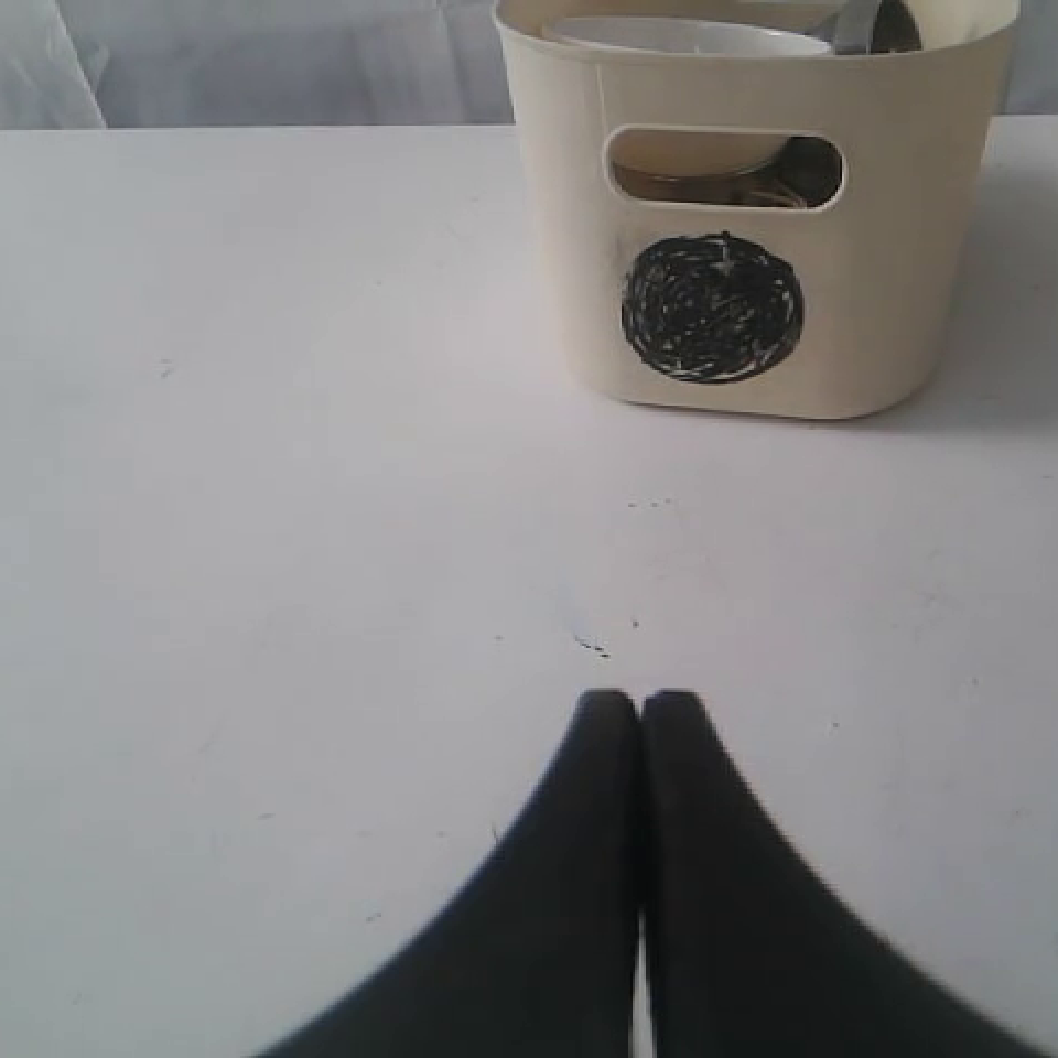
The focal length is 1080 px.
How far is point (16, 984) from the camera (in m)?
0.259
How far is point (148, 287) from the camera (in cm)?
53.8
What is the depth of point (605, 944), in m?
0.071
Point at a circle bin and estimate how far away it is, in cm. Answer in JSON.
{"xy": [807, 314], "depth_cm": 38.4}
